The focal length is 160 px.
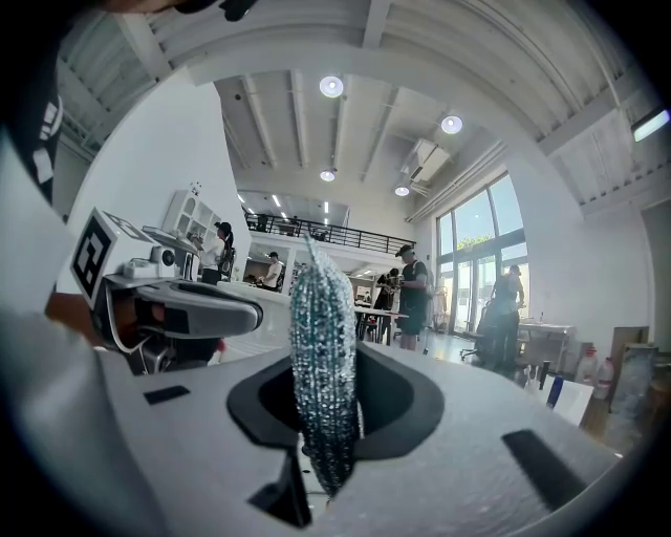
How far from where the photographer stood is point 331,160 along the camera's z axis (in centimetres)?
534.6

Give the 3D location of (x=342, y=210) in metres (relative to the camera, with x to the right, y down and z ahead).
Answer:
(0.177, -2.127, 6.222)

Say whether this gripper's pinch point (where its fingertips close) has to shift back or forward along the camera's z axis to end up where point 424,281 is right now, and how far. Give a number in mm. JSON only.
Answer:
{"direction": "forward", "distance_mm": 1869}

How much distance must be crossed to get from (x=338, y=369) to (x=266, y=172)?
23.553ft

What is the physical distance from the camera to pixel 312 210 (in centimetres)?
630.6

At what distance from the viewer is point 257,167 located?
17.891ft

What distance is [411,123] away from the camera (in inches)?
131.02

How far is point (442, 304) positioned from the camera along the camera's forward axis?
4341 millimetres

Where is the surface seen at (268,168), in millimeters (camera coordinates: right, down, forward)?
(-2787, -3798, 5495)

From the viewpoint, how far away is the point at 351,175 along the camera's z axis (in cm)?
576.6

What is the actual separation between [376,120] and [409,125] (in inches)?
37.58

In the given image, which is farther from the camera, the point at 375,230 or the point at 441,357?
the point at 375,230

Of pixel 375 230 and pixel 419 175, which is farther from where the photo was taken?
pixel 375 230

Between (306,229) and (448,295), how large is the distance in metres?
5.634

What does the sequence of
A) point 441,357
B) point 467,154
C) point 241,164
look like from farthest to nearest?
point 241,164
point 467,154
point 441,357

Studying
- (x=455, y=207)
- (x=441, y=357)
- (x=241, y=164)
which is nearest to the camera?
(x=441, y=357)

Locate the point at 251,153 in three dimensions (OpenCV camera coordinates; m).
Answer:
(-3.397, -4.254, 4.962)

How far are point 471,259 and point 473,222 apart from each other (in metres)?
1.074

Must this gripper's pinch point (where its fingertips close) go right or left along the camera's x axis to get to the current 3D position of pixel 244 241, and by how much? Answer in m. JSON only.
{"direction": "left", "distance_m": 2.522}

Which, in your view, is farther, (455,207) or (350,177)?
(350,177)

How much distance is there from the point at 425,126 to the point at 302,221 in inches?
213.48

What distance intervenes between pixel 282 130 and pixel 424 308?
20.487 ft

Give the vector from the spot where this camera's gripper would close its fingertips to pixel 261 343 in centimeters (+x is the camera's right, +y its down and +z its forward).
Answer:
(-40.3, 38.3, 63.3)

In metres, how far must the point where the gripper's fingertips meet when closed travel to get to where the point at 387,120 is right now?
5.315

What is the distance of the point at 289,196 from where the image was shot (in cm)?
578.5

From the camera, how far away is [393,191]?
5.939m

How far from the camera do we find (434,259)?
505.5cm
